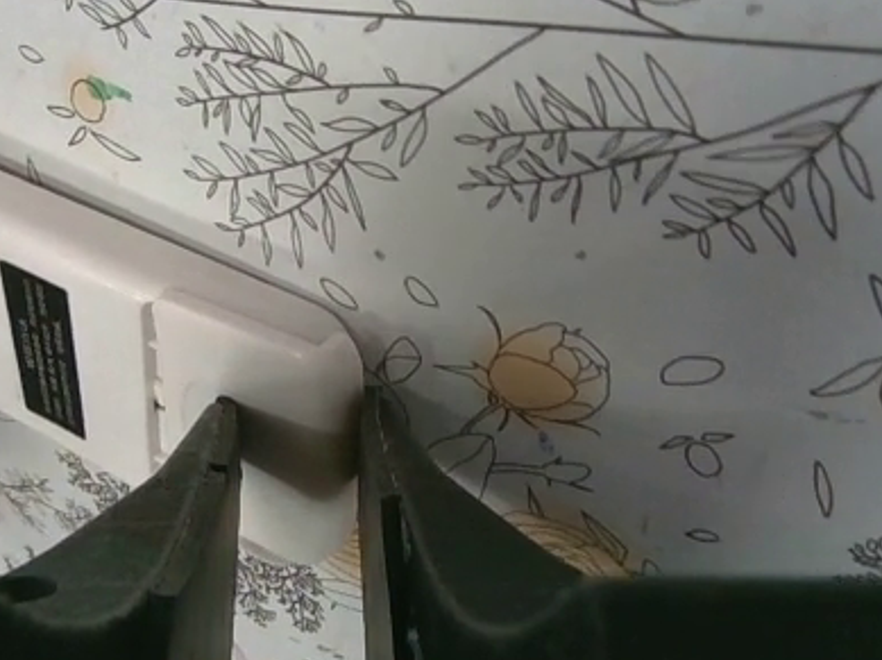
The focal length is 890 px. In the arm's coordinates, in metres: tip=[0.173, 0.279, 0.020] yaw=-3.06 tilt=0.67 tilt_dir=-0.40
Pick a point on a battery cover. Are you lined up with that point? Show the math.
Battery cover: at (232, 348)
Going straight down, the gripper lands at: (303, 419)
Error right in the picture ≈ -0.010 m
Error up in the picture ≈ 0.013 m
Picture right, in the arm's axes = (cos(yaw), sin(yaw)) = (cos(-3.06), sin(-3.06)) = (-0.997, -0.082)
Picture up, in the arm's axes = (-sin(yaw), cos(yaw)) = (0.082, -0.997)
Move = error right · picture right + error up · picture up = -0.010 · (-0.997, -0.082) + 0.013 · (0.082, -0.997) = (0.011, -0.012) m
Target = tip + move = (0.173, 0.279) + (0.011, -0.012) = (0.184, 0.267) m
Length of the move = √(0.011² + (-0.012)²) = 0.016 m
Lined up (within 0.02 m)? 0.016 < 0.02, so yes
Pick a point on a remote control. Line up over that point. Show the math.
Remote control: at (73, 284)
Going straight down, the gripper lands at: (303, 419)
Error right in the picture ≈ -0.042 m
Error up in the picture ≈ 0.015 m
Picture right, in the arm's axes = (cos(yaw), sin(yaw)) = (cos(-3.06), sin(-3.06)) = (-0.997, -0.082)
Picture up, in the arm's axes = (-sin(yaw), cos(yaw)) = (0.082, -0.997)
Move = error right · picture right + error up · picture up = -0.042 · (-0.997, -0.082) + 0.015 · (0.082, -0.997) = (0.043, -0.012) m
Target = tip + move = (0.173, 0.279) + (0.043, -0.012) = (0.216, 0.267) m
Length of the move = √(0.043² + (-0.012)²) = 0.045 m
Lined up already (within 0.02 m)? 0.045 ≥ 0.02, so no
